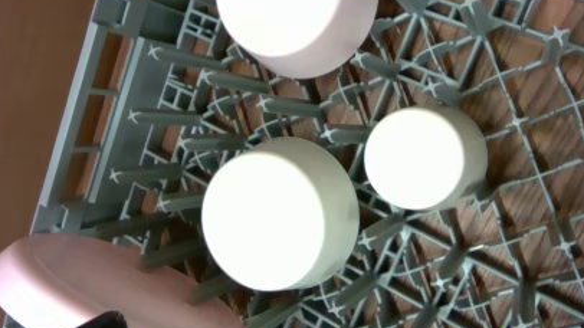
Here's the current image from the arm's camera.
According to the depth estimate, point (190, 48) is 45.2 centimeters from the camera.
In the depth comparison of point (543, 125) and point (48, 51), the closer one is point (543, 125).
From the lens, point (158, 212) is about 47.0 centimeters away.
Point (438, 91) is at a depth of 33.2 centimeters.
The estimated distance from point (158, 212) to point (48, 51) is 18.0 centimeters.
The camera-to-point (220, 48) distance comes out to 43.2 centimeters.
